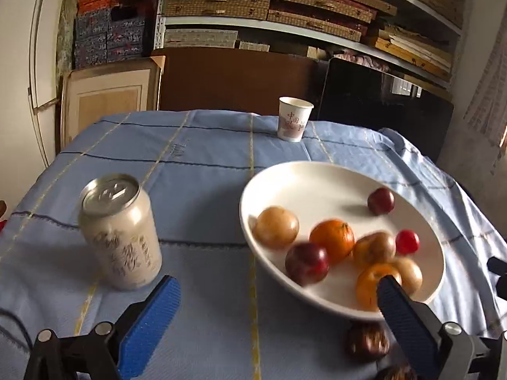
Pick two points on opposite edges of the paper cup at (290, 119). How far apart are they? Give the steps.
Real size ~ 6.2 cm
Endpoints: (277, 116), (307, 123)
Size in pixels = sqrt((307 - 277)**2 + (123 - 116)**2) = 31 px
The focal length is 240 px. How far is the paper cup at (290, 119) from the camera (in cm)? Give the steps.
Distance = focal length * real size / size in pixels = 240 * 6.2 / 31 = 48.0 cm
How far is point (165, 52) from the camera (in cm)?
96.2
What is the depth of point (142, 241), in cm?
16.7
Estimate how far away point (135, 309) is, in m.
0.076
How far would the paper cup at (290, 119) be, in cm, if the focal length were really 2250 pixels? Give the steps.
Distance = focal length * real size / size in pixels = 2250 * 6.2 / 31 = 450.0 cm
